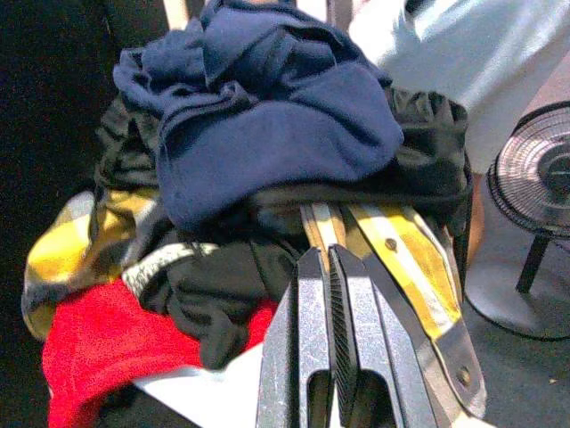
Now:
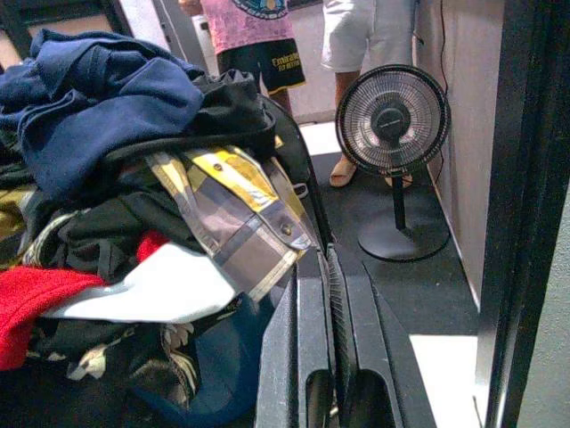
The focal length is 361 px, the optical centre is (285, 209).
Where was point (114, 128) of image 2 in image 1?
[274, 156]
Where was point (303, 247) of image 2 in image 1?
[481, 413]
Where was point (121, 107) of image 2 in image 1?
[289, 124]
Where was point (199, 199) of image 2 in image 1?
hidden
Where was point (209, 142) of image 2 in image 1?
[386, 200]
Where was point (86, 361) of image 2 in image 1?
out of view
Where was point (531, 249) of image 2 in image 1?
out of view
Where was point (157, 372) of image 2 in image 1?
out of view
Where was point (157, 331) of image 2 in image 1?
out of view
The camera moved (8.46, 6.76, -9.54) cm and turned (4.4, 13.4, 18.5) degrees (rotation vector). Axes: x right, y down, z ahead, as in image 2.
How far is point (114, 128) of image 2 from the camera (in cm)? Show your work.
Match in image 1: (274, 156)
Lens distortion: small
With the camera's turn undone = (274, 156) rotated by (-4.4, -13.4, -18.5) degrees = (177, 202)
Disparity in y = 202 − 128 = 74 px
Pixels from centre = 202 − 209 = -7 px
Depth = (focal length × move down − pixels from centre × move ahead) ÷ disparity = (361 × 6.76 − (-7) × (-9.54)) ÷ 74 = (2440.36 − 66.78) ÷ 74 = 2373.58 ÷ 74 = 32.1 cm
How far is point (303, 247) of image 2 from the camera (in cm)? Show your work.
Match in image 1: (481, 413)
Lens distortion: small
With the camera's turn undone = (481, 413) rotated by (-4.4, -13.4, -18.5) degrees = (441, 370)
Disparity in x = 441 − 303 = 138 px
Pixels from centre = 441 − 285 = 156 px
Depth = (focal length × move right − pixels from centre × move ahead) ÷ disparity = (361 × 8.46 − 156 × (-9.54)) ÷ 138 = (3054.06 − (-1488.24)) ÷ 138 = 4542.3 ÷ 138 = 32.9 cm
